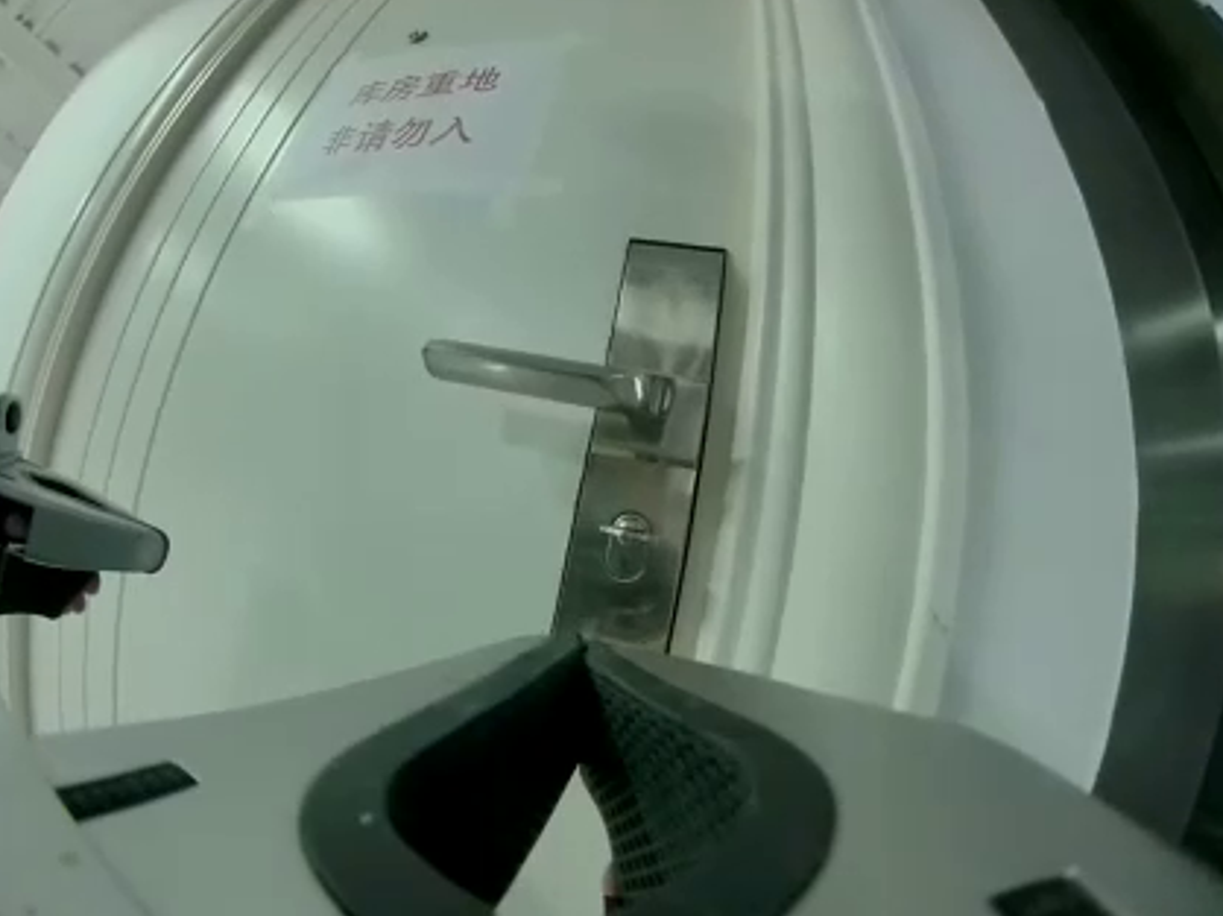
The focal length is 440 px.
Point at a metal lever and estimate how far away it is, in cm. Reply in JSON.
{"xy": [531, 376], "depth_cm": 21.6}
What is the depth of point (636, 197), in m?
0.317
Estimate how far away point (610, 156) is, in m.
0.331
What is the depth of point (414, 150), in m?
0.364
